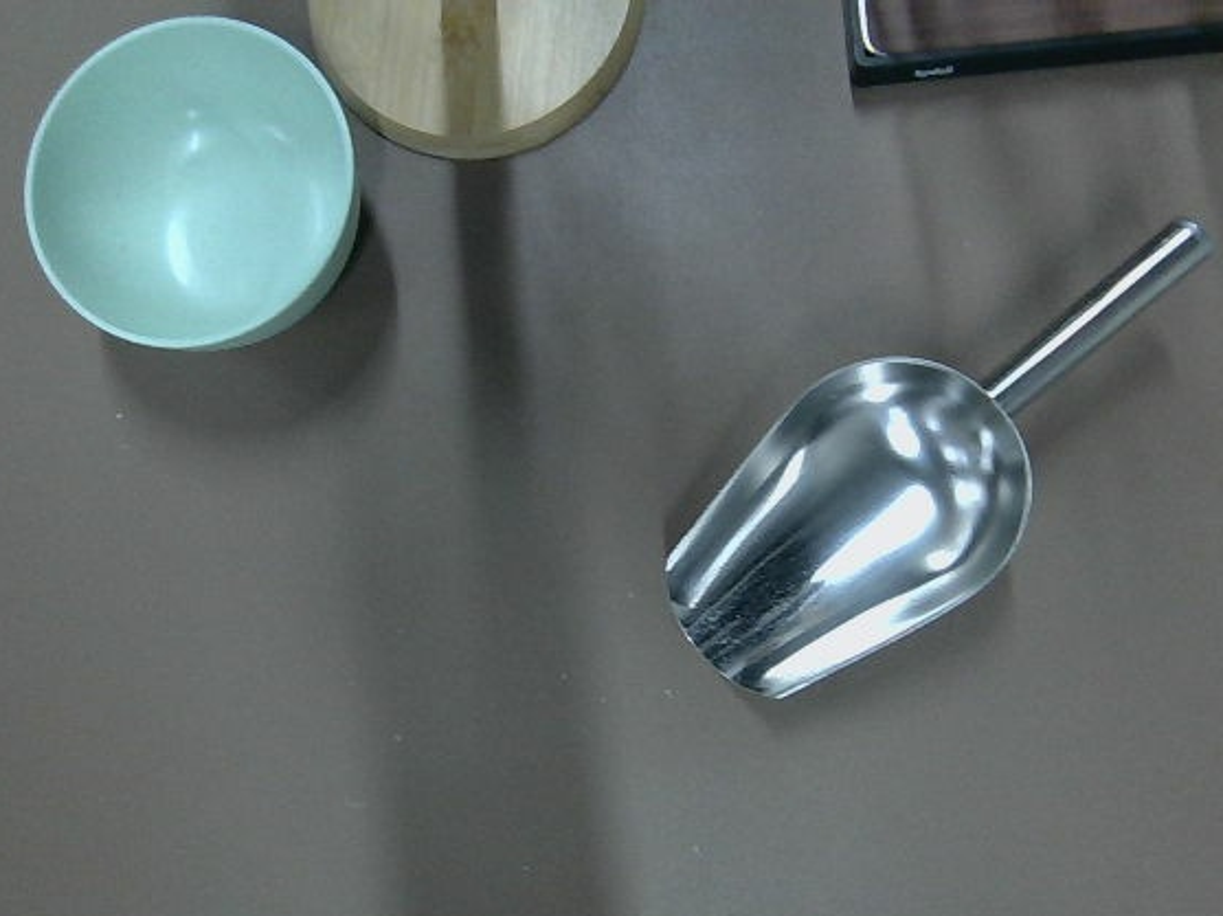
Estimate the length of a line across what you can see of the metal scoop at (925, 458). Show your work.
Real span ≈ 20.9 cm
Endpoints: (718, 667), (1109, 275)
Apparent span = √((1109 − 718)² + (667 − 275)²) = 554 px
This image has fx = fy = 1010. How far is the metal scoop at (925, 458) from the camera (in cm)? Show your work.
Depth = focal length × real span / apparent span = 1010 × 20.9 / 554 = 38.1 cm
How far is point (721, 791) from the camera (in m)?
0.41
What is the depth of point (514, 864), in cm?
41.8
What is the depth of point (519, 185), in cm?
44.6
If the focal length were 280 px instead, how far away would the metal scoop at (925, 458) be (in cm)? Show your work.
Depth = focal length × real span / apparent span = 280 × 20.9 / 554 = 10.6 cm
